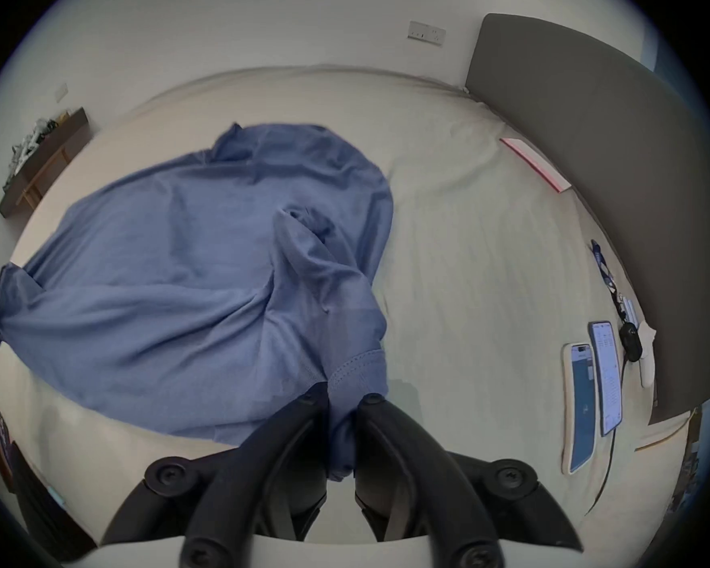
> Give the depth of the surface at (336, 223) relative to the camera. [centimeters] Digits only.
19.7
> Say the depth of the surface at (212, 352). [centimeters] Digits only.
13.9
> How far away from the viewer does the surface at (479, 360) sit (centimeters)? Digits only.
17.3
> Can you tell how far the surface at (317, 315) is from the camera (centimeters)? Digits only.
15.8
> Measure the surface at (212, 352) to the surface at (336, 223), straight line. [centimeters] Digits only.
14.7
